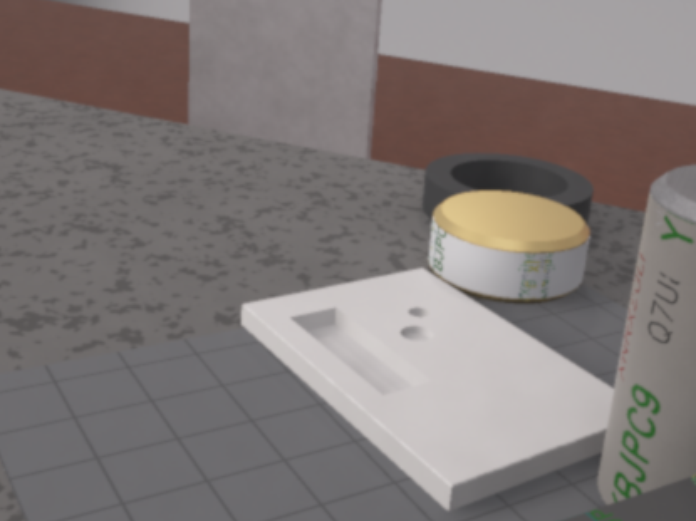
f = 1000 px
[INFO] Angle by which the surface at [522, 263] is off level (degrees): 90
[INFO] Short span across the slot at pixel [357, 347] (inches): 1
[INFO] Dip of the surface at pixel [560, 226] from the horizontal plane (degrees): 0
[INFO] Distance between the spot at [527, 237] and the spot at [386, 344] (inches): 4
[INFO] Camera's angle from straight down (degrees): 67
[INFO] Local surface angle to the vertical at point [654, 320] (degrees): 0
